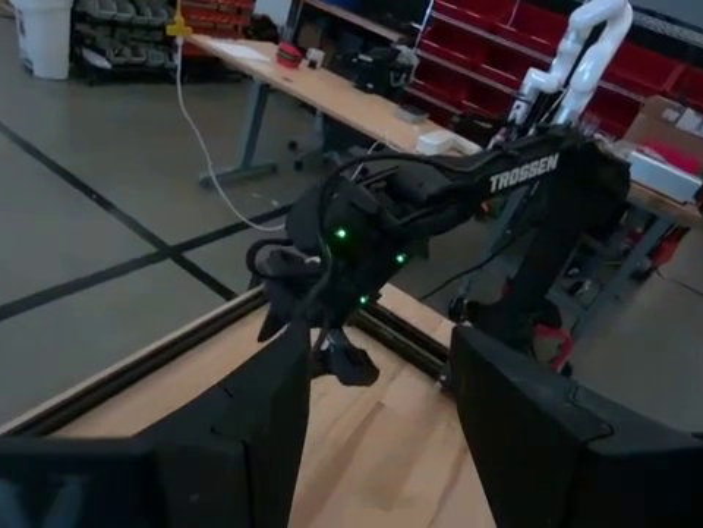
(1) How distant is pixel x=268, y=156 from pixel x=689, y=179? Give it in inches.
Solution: 113.4 inches
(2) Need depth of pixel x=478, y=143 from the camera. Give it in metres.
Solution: 2.744 metres
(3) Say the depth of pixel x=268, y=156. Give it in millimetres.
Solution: 3934 millimetres
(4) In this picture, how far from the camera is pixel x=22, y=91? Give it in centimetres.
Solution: 335.9 centimetres
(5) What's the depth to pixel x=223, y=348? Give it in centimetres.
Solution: 70.3 centimetres
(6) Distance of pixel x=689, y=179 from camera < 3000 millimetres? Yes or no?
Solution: yes
